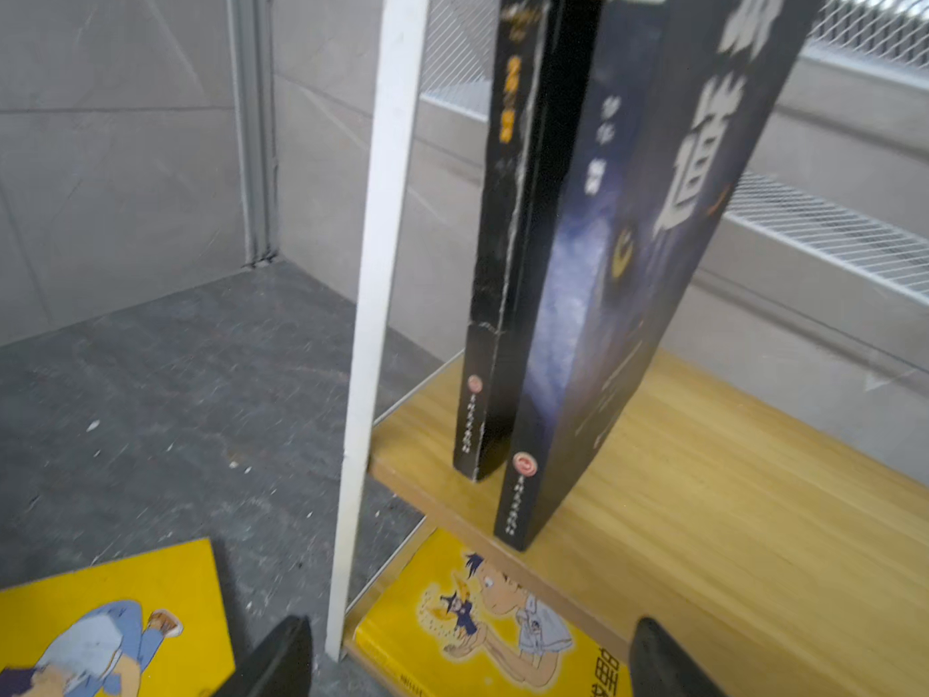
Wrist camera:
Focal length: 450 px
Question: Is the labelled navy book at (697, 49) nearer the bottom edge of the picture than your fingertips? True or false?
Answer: False.

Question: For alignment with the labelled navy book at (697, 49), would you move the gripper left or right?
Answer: Right!

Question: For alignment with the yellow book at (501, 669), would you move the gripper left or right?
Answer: Right!

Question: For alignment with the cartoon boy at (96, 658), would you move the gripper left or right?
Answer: Left!

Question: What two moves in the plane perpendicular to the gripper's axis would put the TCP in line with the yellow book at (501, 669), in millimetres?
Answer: Move 22 mm right and 194 mm down.

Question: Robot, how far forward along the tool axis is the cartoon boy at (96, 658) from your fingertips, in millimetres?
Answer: 108 mm or so.

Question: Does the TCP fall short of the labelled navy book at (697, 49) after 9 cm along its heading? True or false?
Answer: false

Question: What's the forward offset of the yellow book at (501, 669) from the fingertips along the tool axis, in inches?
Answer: I'd say 4.5 in.

